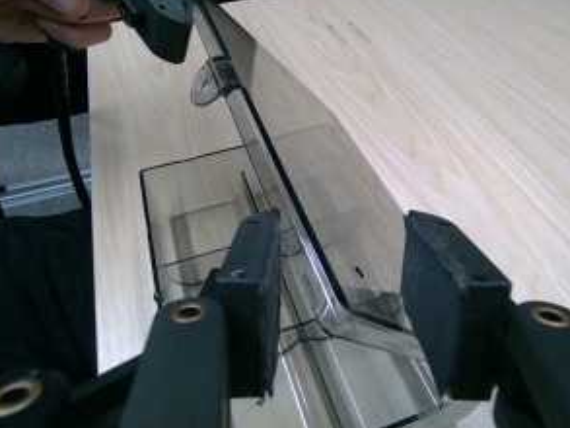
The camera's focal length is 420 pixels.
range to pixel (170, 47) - 0.184 m
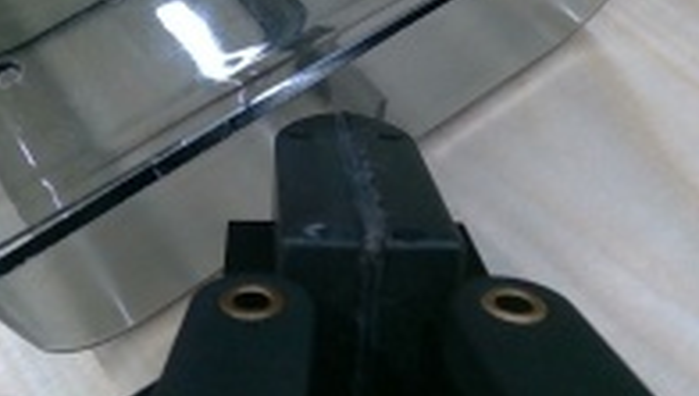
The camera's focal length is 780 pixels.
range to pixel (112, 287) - 0.092 m
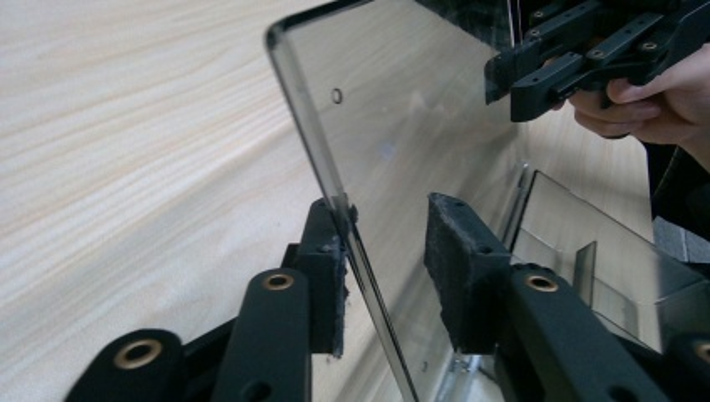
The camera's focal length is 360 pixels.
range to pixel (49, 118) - 0.197 m
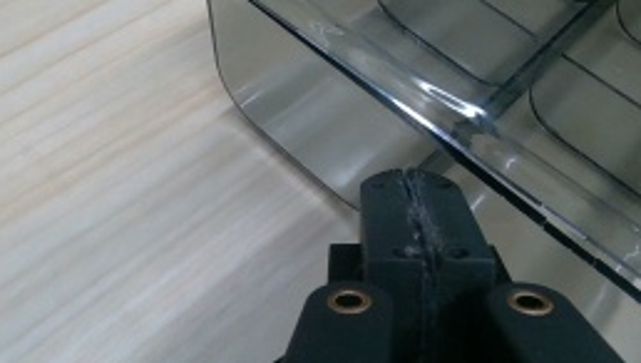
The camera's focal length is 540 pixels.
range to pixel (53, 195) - 0.137 m
